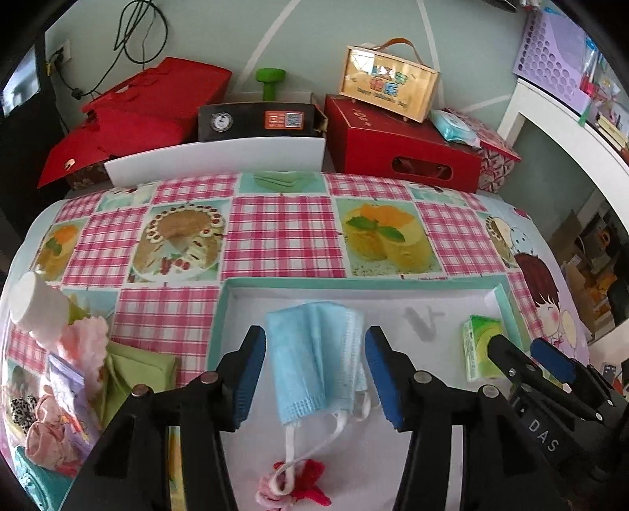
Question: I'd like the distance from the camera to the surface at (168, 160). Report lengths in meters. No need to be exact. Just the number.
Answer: 0.31

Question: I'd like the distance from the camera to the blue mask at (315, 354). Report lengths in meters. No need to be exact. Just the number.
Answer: 0.17

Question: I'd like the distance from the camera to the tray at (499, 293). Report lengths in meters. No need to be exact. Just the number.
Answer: 0.21

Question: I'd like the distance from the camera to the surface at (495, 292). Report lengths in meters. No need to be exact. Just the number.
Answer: 0.22

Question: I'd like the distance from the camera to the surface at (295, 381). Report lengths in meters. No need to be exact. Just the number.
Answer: 0.15

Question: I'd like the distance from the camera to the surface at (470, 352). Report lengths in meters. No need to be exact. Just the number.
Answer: 0.18

